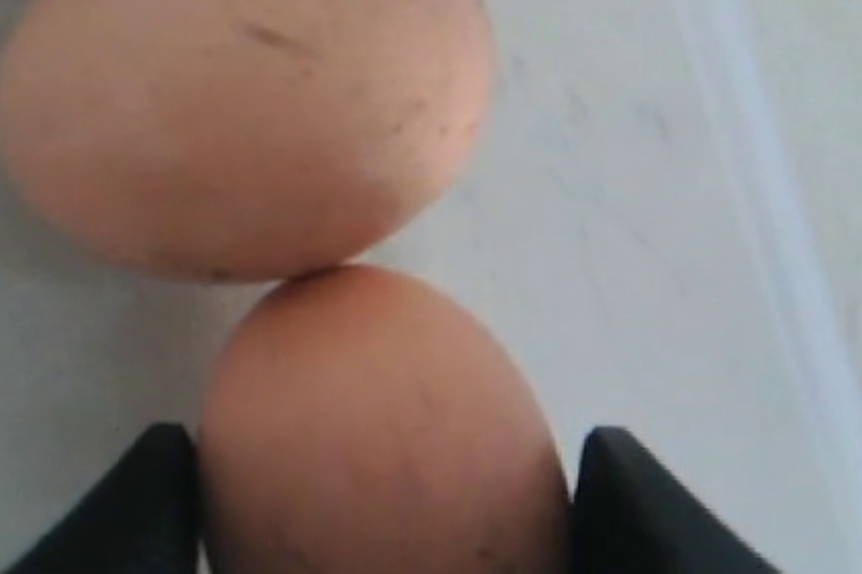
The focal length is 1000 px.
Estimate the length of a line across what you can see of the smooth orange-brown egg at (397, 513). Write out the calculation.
True size: about 3.7 cm
Opposite edges: (205, 513), (568, 513)
Apparent size = 568 - 205 = 363 px
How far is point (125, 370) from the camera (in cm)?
12.9
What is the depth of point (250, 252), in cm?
9.9
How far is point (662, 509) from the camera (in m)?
0.097
